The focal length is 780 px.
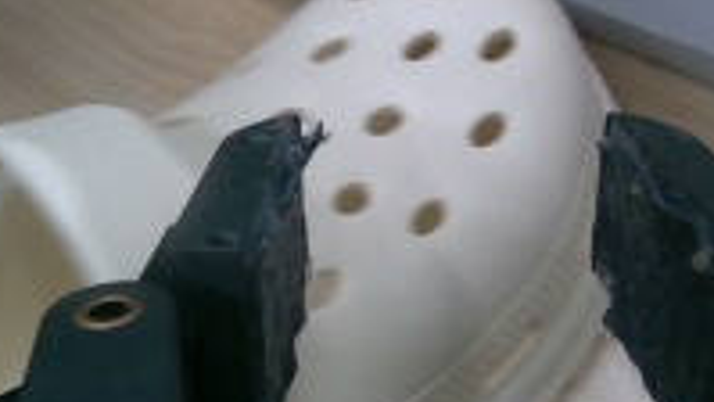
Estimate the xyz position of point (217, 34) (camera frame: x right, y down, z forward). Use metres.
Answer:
(-0.052, -0.063, 0.291)

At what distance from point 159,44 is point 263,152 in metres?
0.22

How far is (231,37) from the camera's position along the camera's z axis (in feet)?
0.94

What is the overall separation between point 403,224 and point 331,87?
4.5cm

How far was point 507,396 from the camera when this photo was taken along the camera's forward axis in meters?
0.18

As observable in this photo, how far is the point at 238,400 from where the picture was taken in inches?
3.00

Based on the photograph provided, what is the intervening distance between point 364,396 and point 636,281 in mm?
78

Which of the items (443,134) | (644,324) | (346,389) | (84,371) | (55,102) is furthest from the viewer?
(55,102)

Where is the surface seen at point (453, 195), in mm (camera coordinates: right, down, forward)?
(21, -1, 167)

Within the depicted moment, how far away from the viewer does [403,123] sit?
0.592 ft

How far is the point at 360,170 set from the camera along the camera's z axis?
0.570 ft

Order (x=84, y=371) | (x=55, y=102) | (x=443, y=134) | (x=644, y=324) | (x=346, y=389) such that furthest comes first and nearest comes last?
(x=55, y=102) → (x=443, y=134) → (x=346, y=389) → (x=644, y=324) → (x=84, y=371)

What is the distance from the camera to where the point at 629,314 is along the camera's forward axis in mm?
93

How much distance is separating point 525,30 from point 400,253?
0.07 metres

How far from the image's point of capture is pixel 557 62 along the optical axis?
18.3 cm

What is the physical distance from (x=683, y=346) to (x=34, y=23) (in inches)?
12.07

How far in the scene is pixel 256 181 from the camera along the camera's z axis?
87 millimetres

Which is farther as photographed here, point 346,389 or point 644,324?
point 346,389

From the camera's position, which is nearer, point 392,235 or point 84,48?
point 392,235

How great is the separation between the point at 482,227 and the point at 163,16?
18.8cm

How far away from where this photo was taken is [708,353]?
0.07 meters

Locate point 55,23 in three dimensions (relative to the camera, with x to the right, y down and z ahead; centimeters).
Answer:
(-12.3, -7.3, 31.8)

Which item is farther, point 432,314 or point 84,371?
point 432,314
